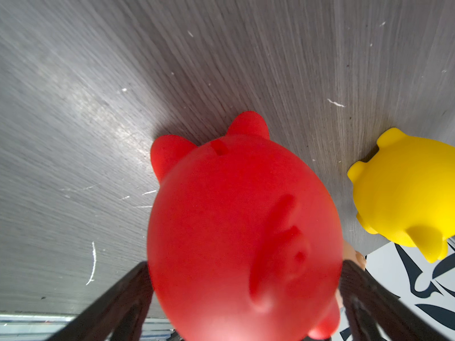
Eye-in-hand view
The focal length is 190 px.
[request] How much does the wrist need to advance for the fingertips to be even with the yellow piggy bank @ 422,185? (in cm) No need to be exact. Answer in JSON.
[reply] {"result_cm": 9}
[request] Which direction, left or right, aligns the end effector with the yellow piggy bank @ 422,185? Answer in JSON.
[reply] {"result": "right"}
